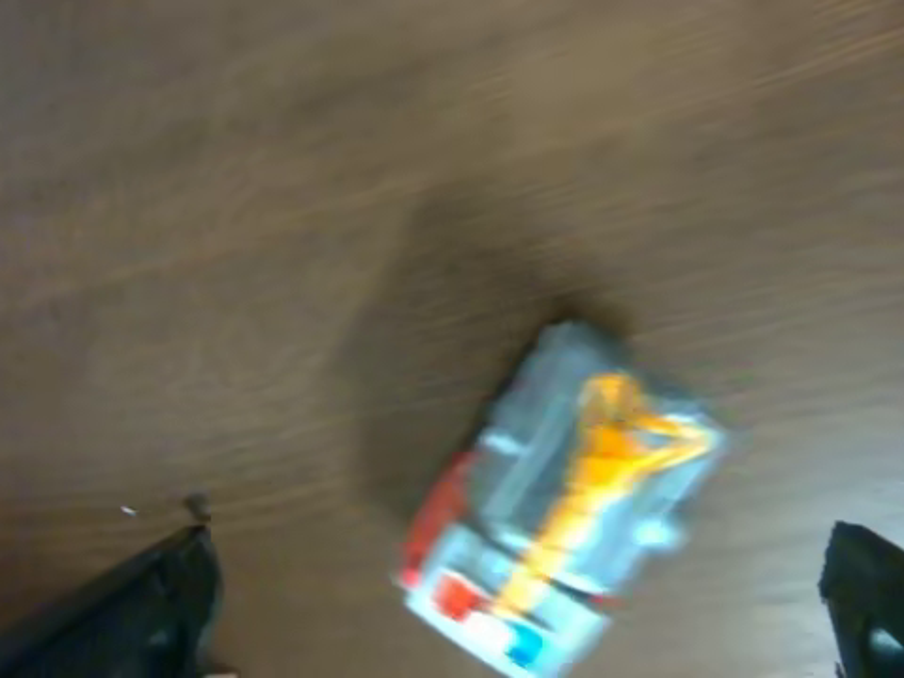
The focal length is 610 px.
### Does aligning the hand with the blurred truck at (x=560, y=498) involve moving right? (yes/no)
Yes.

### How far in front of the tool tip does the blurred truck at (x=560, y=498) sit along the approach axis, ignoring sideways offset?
About 54 millimeters.

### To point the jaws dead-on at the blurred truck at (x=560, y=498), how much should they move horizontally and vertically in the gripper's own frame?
Right 14 millimeters, then down 32 millimeters.

